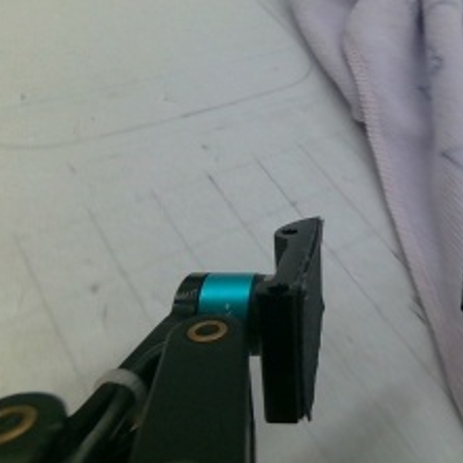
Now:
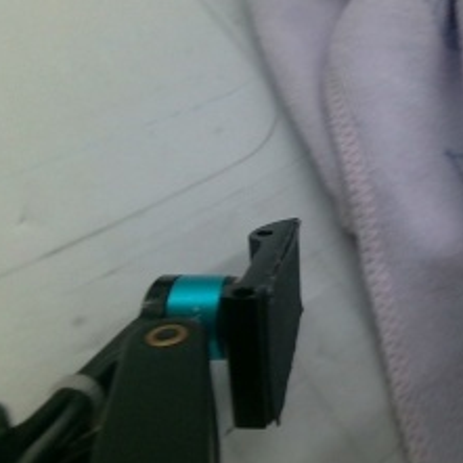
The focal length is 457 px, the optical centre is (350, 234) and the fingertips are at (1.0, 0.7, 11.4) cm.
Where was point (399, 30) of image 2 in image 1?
[390, 16]
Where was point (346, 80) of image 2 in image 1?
[358, 38]
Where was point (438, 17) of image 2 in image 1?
[413, 12]
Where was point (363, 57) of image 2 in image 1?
[368, 29]
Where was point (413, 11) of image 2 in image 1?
[398, 7]
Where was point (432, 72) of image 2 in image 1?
[410, 42]
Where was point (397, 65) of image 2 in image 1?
[388, 35]
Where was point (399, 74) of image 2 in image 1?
[390, 40]
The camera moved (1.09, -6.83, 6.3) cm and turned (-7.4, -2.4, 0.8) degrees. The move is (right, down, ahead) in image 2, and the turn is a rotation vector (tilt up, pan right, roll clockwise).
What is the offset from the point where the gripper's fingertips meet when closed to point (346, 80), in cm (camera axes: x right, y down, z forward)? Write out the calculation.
Same point in image 1: (358, 38)
Lens distortion: small
With the camera's turn undone = (358, 38) rotated by (7.4, 2.4, -0.8) degrees = (375, -37)
Disparity in y = -37 - 80 = -117 px
Pixels from centre = -37 - 234 = -271 px
Depth = (focal length × move down - pixels from centre × move ahead) / disparity = (457 × (-6.83) - (-271) × 6.3) / (-117) = (-3121.31 - (-1707.3)) / (-117) = -1414.01 / (-117) = 12.1 cm
Right of the camera = (x - centre x) × depth / focal length = (346 - 350) × 12.1 / 457 = -0.1 cm
Down from the camera = (y - centre y) × depth / focal length = (80 - 234) × 12.1 / 457 = -4.1 cm
From the fingertips = (right, down, depth) - fingertips = (-0.1, -4.1, 12.1) - (1.0, 0.7, 11.4) = (-1.1, -4.8, 0.7) cm
Between the fingers? no
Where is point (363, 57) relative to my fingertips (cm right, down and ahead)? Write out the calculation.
Same point in image 1: (368, 29)
Lens distortion: small
With the camera's turn undone = (368, 29) rotated by (7.4, 2.4, -0.8) degrees = (386, -48)
Disparity in y = -48 - 57 = -105 px
Pixels from centre = -48 - 234 = -282 px
Depth = (focal length × move down - pixels from centre × move ahead) / disparity = (457 × (-6.83) - (-282) × 6.3) / (-105) = (-3121.31 - (-1776.6)) / (-105) = -1344.71 / (-105) = 12.8 cm
Right of the camera = (x - centre x) × depth / focal length = (363 - 350) × 12.8 / 457 = 0.4 cm
Down from the camera = (y - centre y) × depth / focal length = (57 - 234) × 12.8 / 457 = -5.0 cm
From the fingertips = (right, down, depth) - fingertips = (0.4, -5.0, 12.8) - (1.0, 0.7, 11.4) = (-0.6, -5.7, 1.4) cm
Between the fingers? no
